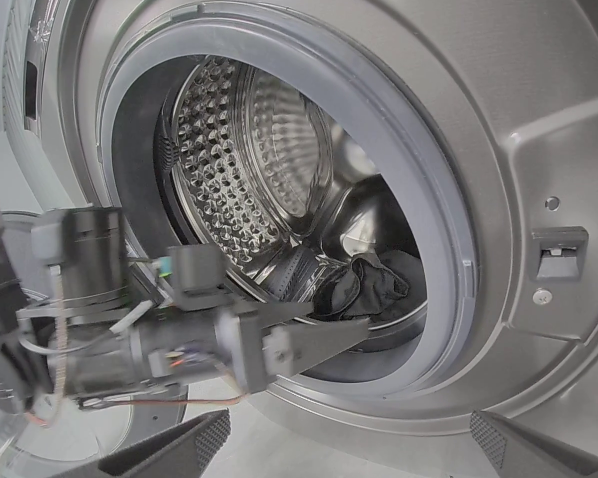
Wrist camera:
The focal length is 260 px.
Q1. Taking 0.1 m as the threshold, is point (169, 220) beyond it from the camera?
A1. Yes

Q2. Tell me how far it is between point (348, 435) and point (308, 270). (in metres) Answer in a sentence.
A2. Between point (348, 435) and point (308, 270), the distance is 0.303 m.

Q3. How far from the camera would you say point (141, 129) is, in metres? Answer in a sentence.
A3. Point (141, 129) has a depth from the camera of 0.202 m.

